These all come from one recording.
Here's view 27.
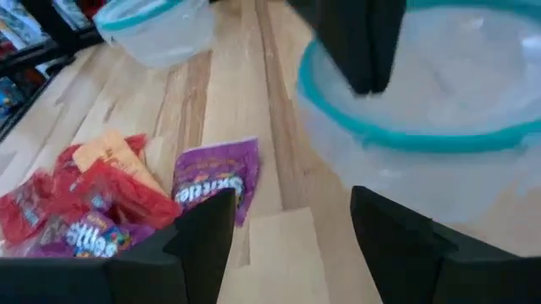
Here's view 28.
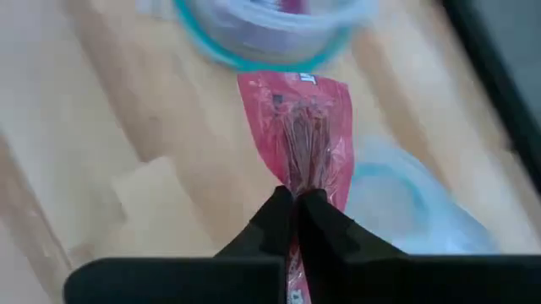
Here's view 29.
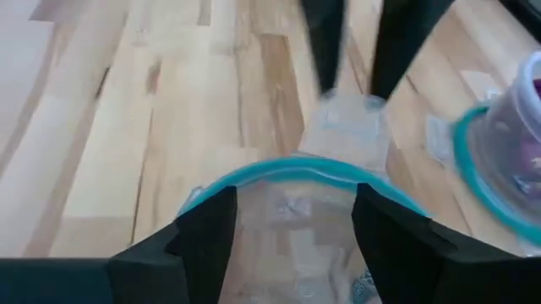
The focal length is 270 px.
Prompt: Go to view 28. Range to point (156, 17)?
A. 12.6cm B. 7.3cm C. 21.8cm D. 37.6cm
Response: C.

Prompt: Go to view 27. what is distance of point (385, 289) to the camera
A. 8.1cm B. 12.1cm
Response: A.

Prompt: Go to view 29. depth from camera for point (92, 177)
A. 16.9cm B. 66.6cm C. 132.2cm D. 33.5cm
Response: A.

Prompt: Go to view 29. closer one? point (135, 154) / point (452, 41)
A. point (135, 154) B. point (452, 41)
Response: A.

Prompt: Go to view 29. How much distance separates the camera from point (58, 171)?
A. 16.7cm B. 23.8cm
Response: A.

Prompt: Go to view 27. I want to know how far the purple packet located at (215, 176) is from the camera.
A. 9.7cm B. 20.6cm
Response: B.

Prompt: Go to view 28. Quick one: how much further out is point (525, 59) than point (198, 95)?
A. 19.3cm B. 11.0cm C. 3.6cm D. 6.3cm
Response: D.

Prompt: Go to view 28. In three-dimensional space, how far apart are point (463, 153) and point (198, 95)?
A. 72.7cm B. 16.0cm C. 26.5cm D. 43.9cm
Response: C.

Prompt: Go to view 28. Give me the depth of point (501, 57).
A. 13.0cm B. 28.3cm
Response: B.

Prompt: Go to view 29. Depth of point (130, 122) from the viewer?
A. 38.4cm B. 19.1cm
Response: B.

